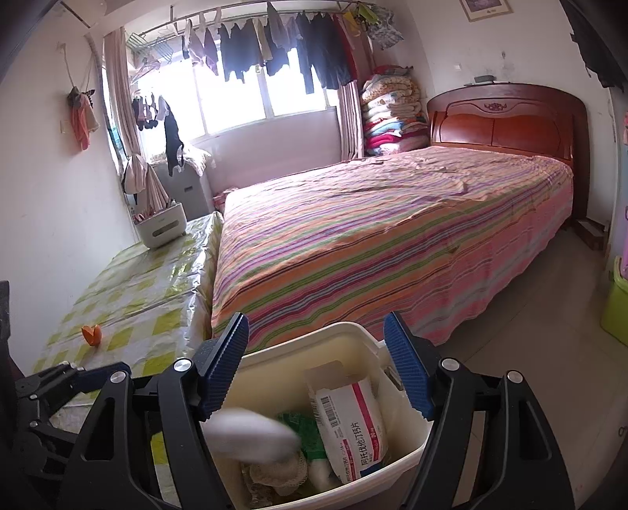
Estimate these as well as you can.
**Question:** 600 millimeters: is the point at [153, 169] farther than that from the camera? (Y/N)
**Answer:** Y

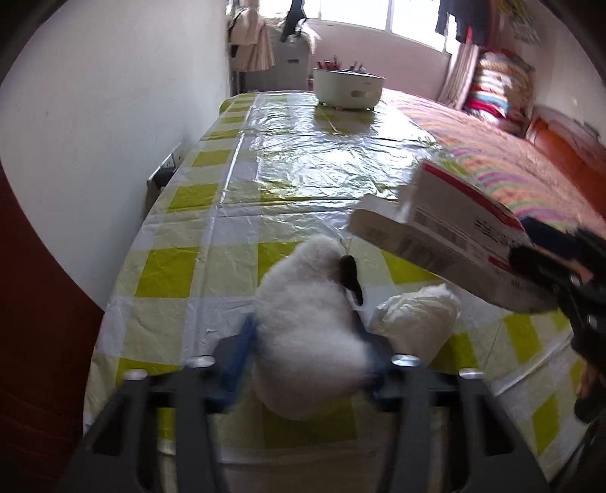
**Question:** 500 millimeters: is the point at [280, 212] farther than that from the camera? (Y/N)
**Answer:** N

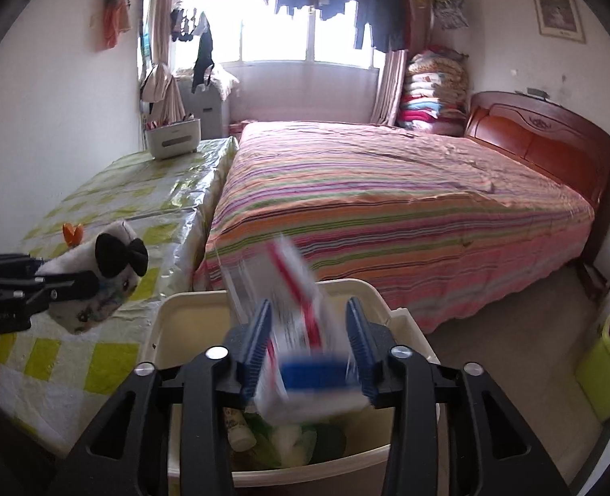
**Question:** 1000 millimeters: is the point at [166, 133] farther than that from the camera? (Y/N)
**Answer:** N

